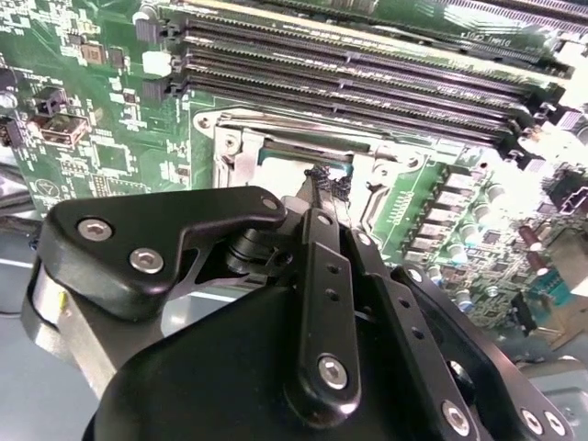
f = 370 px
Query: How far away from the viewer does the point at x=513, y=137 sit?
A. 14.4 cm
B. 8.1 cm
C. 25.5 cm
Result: A
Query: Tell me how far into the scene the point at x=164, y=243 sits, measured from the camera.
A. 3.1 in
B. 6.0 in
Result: A
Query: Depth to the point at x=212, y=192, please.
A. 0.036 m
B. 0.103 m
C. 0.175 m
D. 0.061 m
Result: B
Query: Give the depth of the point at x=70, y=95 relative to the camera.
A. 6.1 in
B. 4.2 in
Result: A
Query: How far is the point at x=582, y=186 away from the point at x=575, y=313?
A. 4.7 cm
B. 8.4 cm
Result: B
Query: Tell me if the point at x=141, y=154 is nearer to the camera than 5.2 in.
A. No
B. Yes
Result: A
